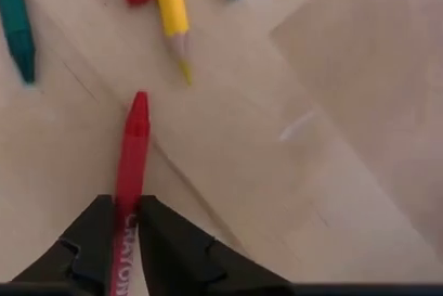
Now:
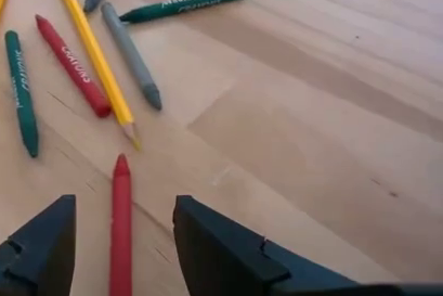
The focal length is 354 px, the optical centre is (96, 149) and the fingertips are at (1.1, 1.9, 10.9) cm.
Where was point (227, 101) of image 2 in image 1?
out of view
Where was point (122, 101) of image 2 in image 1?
out of view
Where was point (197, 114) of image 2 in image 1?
[294, 7]
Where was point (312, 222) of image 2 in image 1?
[386, 203]
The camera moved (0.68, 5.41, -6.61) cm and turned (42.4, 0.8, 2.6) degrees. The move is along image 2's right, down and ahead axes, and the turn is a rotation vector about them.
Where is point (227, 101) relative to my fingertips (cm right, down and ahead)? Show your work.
In image 1: out of view, so can't triangulate
Estimated depth ≈ 17.9 cm
Right of the camera = (x - centre x) × depth / focal length = (227 - 96) × 17.9 / 354 = 6.6 cm
Down from the camera = (y - centre y) × depth / focal length = (101 - 149) × 17.9 / 354 = -2.4 cm
From the fingertips = (right, down, depth) - fingertips = (6.6, -2.4, 17.9) - (1.1, 1.9, 10.9) = (5.5, -4.3, 7.0) cm
Between the fingers? no
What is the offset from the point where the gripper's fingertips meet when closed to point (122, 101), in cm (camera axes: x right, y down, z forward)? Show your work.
In image 1: out of view, so can't triangulate
Estimated depth ≈ 17.1 cm
Right of the camera = (x - centre x) × depth / focal length = (122 - 96) × 17.1 / 354 = 1.3 cm
Down from the camera = (y - centre y) × depth / focal length = (101 - 149) × 17.1 / 354 = -2.3 cm
From the fingertips = (right, down, depth) - fingertips = (1.3, -2.3, 17.1) - (1.1, 1.9, 10.9) = (0.2, -4.2, 6.2) cm
Between the fingers? no
